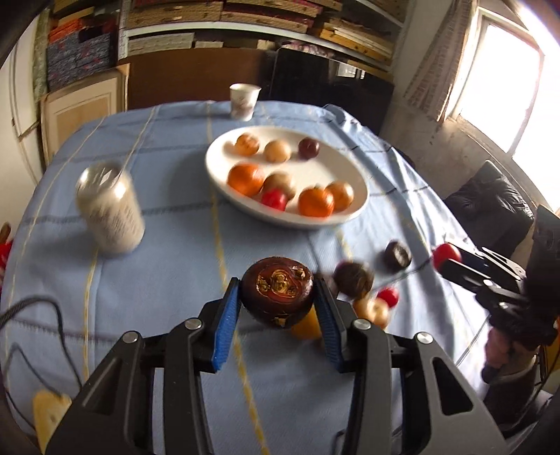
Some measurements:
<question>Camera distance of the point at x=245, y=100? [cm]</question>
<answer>43.2</answer>
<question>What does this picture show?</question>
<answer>It shows a black gripper holding a round dark brown item above a cloth-covered table with a dish of fruit and more fruit scattered nearby.</answer>
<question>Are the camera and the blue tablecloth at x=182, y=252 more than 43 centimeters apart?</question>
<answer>No.</answer>
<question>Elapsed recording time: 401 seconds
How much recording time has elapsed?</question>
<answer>401 seconds</answer>
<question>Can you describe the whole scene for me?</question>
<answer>A table covered with a blue striped cloth holds a white dish of assorted fruit, with more fruit lying loose in front of it. A black gripper in the foreground holds a round dark brown item, while another device at the right holds something small and red. Behind the table are shelves with stacked items, and there is a bright window to the right.</answer>
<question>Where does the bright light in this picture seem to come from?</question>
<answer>It comes from the window at the upper right, which looks washed out.</answer>
